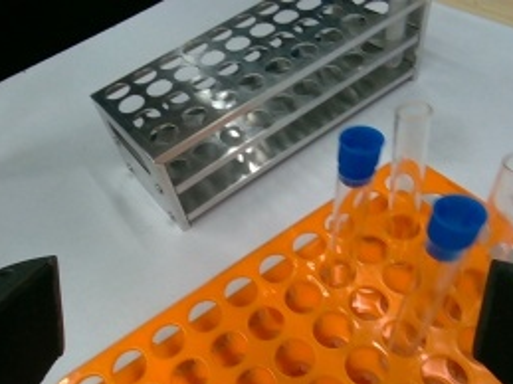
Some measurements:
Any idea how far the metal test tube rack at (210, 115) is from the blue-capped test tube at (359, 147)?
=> 5.6 inches.
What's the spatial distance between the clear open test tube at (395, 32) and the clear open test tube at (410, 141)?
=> 7.3 inches.
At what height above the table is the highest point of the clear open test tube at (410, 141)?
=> 4.5 inches.
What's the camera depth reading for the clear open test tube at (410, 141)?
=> 7.5 inches.
